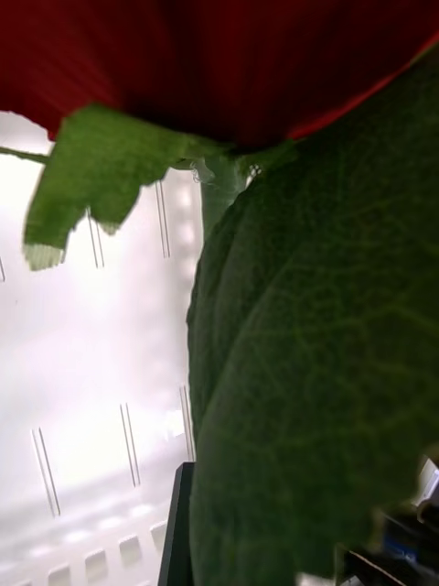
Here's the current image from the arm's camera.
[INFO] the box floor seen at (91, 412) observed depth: 262 millimeters.
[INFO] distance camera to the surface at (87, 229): 238 millimeters.
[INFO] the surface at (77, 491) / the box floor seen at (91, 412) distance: 63 millimeters.
